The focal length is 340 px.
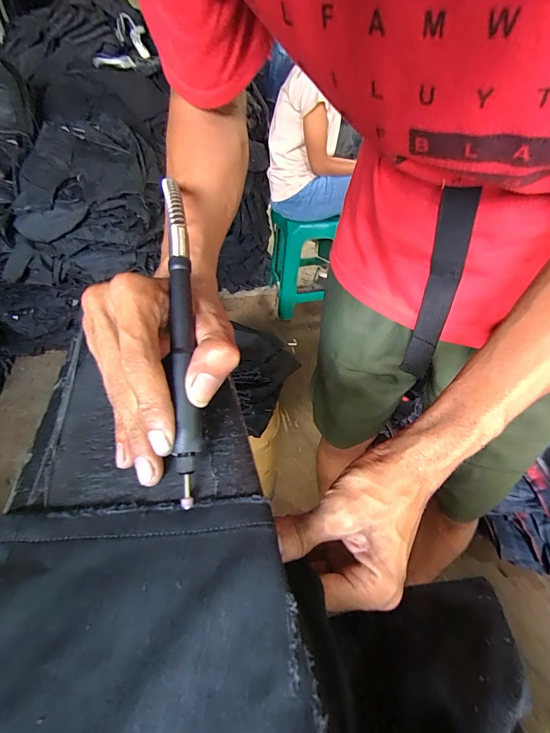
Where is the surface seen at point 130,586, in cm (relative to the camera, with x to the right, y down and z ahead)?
(-6.8, 10.4, 16.2)

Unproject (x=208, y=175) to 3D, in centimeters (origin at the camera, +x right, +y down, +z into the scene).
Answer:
(-6.1, -17.7, 31.8)

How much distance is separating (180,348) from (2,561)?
138mm

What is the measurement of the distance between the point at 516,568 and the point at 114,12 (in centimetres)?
287.0

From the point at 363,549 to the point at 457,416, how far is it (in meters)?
0.104

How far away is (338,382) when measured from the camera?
53.4 cm

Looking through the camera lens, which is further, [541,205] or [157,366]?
[541,205]

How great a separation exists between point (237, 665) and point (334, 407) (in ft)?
1.507

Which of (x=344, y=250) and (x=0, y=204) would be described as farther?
(x=0, y=204)

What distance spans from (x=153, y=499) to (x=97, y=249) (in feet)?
3.960

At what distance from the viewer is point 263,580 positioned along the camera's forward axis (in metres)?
0.160

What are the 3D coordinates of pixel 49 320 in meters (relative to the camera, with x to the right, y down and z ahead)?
(-0.957, -0.193, 1.457)

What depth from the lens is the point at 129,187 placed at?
113.7 cm

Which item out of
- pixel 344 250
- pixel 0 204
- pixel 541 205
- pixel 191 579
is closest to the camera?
pixel 191 579

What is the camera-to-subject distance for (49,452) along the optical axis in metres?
0.219

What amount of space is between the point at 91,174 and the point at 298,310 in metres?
1.008

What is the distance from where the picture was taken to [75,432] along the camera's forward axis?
0.229 meters

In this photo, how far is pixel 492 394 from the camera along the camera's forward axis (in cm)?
22.1

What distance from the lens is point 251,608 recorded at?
153mm

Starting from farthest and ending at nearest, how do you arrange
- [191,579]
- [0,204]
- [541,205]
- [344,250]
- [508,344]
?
[0,204] > [344,250] > [541,205] > [508,344] > [191,579]

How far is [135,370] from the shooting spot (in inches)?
6.92

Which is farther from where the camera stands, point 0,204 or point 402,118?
point 0,204

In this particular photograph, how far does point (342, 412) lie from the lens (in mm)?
576
